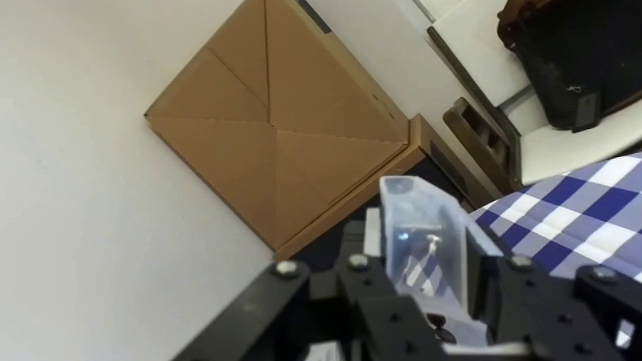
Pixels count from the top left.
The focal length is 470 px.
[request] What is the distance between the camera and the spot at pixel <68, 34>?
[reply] That's 109.4 cm.
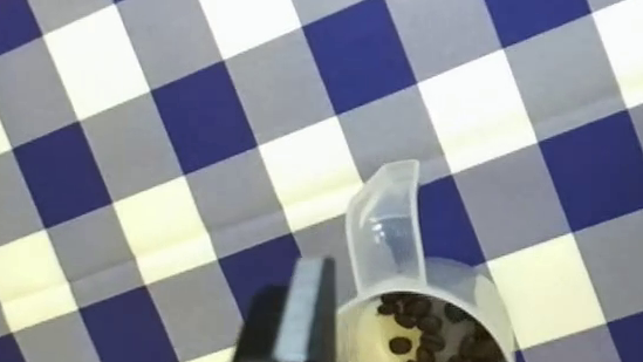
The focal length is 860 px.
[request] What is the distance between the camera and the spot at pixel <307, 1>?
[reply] That's 39.3 cm.
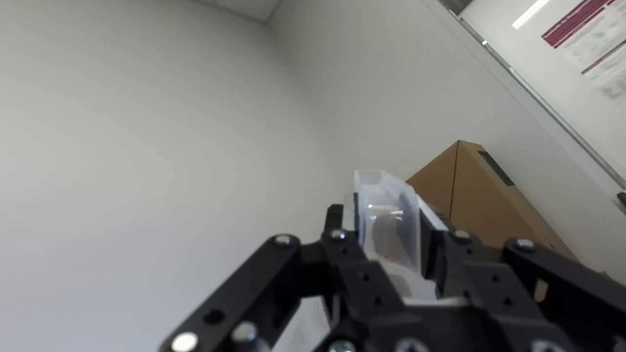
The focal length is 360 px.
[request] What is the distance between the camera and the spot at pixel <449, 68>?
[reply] That's 105.8 cm.
